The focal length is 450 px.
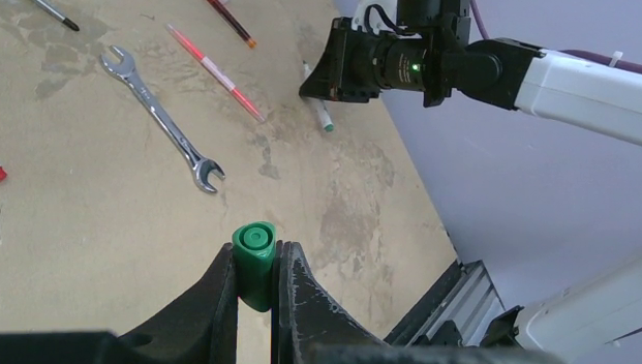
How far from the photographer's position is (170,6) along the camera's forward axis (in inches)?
19.48

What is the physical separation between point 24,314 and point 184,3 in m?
0.381

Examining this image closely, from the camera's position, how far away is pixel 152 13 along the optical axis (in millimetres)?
470

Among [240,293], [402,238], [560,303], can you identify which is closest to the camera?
[240,293]

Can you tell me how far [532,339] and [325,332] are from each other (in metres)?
0.487

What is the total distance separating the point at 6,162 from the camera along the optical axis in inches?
12.24

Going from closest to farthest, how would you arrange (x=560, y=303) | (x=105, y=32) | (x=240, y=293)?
(x=240, y=293)
(x=105, y=32)
(x=560, y=303)

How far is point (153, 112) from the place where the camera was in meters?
0.422

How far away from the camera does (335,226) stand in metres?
0.572

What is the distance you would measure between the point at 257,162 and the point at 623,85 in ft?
1.160

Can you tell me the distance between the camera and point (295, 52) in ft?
2.137

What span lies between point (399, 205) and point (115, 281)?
0.469 m

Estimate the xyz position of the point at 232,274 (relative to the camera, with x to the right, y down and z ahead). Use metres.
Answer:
(-0.022, 0.023, 0.109)

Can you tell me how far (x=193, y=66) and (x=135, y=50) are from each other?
69mm

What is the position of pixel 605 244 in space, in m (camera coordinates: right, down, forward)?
(0.435, 0.096, 0.710)

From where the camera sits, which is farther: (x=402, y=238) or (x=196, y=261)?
(x=402, y=238)

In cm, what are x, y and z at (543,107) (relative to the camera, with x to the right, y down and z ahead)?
(20.3, -6.9, 41.9)

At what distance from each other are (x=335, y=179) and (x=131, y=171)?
0.959 feet

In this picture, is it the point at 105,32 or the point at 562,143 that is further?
the point at 562,143

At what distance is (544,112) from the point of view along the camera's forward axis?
1.378ft

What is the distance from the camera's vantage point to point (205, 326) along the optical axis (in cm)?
7.8

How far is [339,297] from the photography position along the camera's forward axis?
53.0cm

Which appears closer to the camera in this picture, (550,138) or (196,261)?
(196,261)
